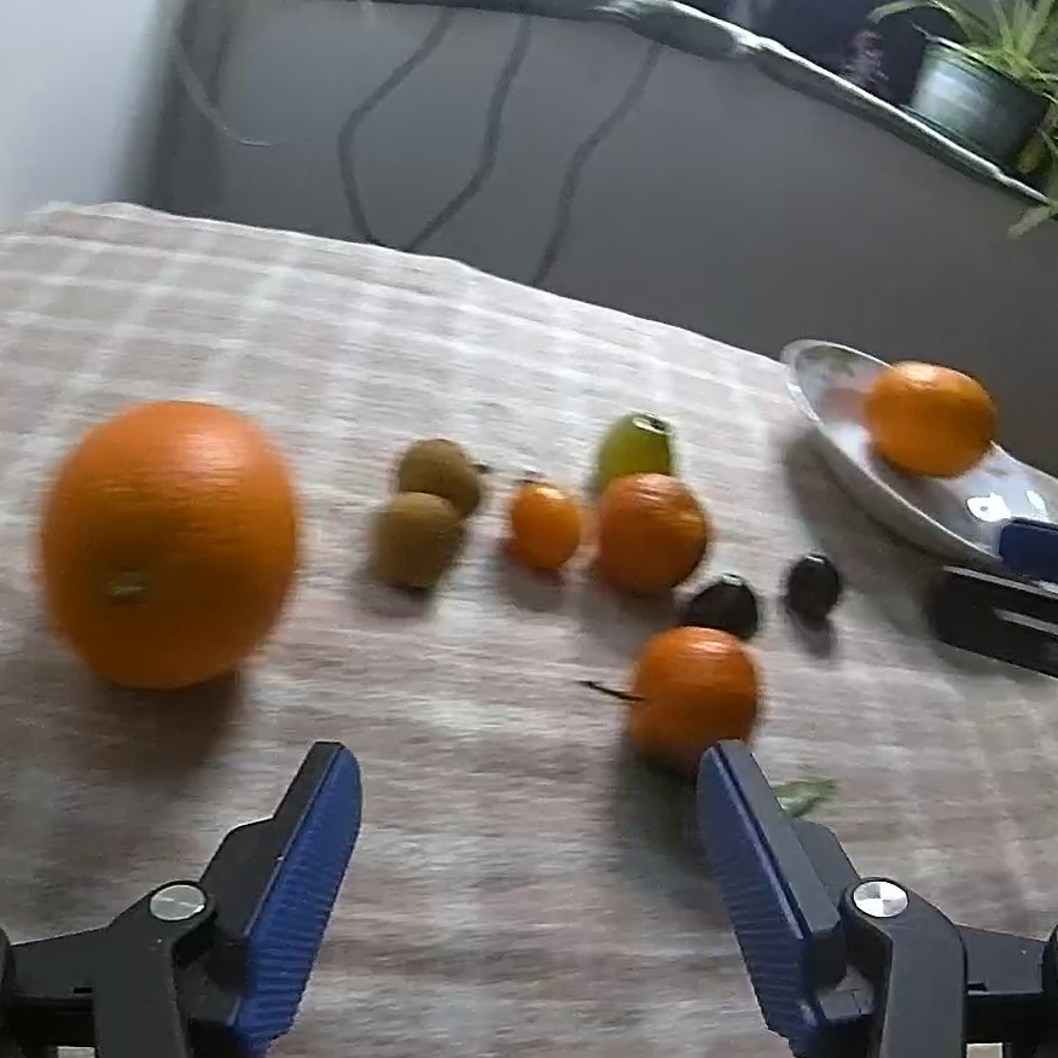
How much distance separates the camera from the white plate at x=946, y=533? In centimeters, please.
~27.7 cm.
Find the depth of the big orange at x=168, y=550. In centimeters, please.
~12.9 cm.
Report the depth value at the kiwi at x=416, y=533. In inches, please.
~8.2 in.
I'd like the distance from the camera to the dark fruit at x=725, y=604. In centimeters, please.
~22.5 cm.
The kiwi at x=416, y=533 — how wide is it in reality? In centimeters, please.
~2.6 cm.
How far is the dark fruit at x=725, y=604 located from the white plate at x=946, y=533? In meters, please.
~0.128 m.
